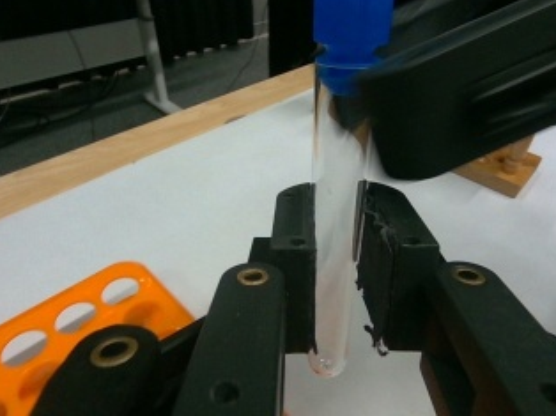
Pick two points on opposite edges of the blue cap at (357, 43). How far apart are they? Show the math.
True size ≈ 1.1 cm
Endpoints: (319, 43), (385, 43)
Apparent size = 385 - 319 = 66 px
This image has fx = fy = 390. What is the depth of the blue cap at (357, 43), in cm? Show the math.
Depth = focal length * true size / apparent size = 390 * 1.1 / 66 = 6.5 cm
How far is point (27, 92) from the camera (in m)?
1.799
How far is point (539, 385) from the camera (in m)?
0.048
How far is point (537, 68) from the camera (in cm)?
6.5
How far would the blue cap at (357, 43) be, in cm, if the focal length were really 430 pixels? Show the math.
Depth = focal length * true size / apparent size = 430 * 1.1 / 66 = 7.2 cm
